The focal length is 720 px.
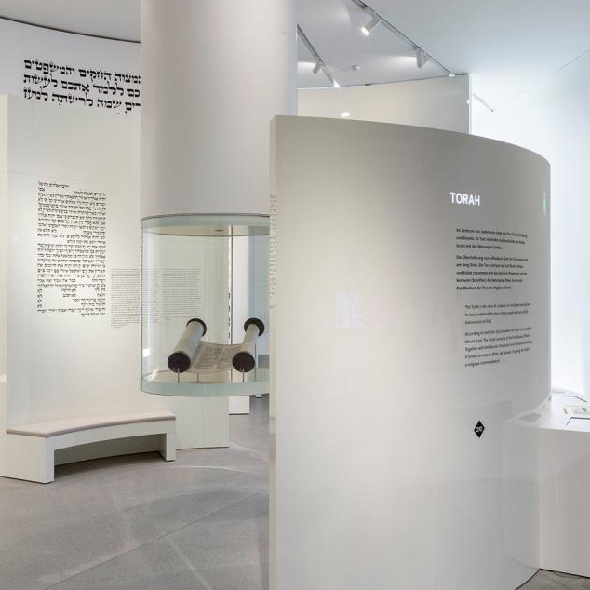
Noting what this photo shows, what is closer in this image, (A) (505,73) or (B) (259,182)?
(B) (259,182)

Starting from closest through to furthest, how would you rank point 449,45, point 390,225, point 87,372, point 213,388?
point 390,225 < point 213,388 < point 87,372 < point 449,45

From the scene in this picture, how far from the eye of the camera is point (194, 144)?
3.45 metres

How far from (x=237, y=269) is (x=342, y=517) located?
1411mm

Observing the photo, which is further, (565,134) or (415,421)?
(565,134)

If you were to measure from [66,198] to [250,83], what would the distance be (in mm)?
2489

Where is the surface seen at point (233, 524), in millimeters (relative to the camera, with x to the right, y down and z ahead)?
(-347, 1287, 4005)

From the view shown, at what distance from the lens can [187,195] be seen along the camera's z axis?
3.46 meters

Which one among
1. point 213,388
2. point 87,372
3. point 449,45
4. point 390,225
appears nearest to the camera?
point 390,225

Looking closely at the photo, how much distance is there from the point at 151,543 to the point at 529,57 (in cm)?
680

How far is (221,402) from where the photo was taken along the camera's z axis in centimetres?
603

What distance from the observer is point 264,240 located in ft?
11.9

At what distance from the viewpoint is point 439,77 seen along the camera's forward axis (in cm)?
877

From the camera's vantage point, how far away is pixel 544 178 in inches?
131

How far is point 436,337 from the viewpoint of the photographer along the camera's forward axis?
273cm

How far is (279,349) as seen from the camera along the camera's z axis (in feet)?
8.08

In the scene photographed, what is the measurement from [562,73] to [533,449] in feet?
21.6

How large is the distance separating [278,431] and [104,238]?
3.57 m

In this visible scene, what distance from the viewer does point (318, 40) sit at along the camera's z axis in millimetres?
7766

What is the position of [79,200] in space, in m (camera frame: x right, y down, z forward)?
(-1.64, -0.72, 5.54)

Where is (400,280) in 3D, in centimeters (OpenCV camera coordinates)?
(39, -5, 265)

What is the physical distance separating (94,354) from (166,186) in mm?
2500

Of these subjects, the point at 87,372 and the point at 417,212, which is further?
the point at 87,372
